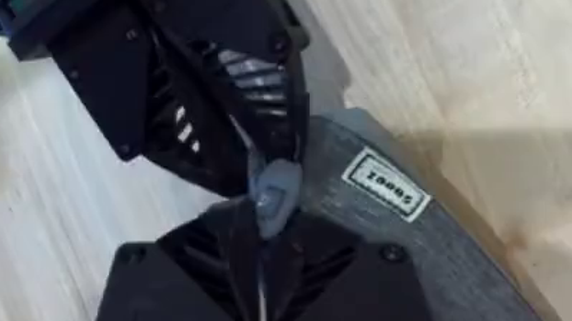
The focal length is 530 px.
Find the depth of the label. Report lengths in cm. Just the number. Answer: 23.0
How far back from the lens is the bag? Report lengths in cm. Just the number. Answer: 21.7
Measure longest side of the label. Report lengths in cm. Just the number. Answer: 3.8
